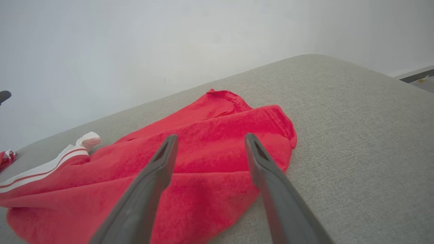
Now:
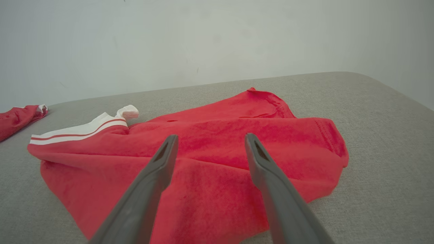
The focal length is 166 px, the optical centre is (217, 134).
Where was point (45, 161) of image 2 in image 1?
[12, 208]
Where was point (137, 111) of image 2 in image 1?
[98, 136]
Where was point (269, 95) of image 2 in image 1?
[226, 93]
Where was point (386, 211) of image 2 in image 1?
[345, 182]
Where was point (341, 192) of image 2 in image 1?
[300, 172]
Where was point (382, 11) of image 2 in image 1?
out of view
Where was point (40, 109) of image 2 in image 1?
[7, 155]
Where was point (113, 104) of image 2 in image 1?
[79, 134]
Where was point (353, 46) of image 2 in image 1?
[305, 29]
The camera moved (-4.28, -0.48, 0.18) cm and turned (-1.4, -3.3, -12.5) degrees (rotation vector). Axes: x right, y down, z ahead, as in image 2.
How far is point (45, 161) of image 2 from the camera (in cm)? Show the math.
Match in image 1: (12, 208)
Lens distortion: too large to triangulate
Depth: about 22.8 cm
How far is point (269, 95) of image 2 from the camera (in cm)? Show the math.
Match in image 1: (226, 93)
Lens distortion: small
Corrected for the turn = (226, 93) rotated by (1.4, 3.3, 12.5) degrees = (245, 92)
Disparity in x = 245 - 269 = -24 px
Pixels from centre = 245 - 217 = 28 px
Depth = (focal length * move right - pixels from centre * move ahead) / disparity = (166 * (-4.28) - 28 * 0.18) / (-24) = (-710.48 - 5.04) / (-24) = -715.52 / (-24) = 29.8 cm
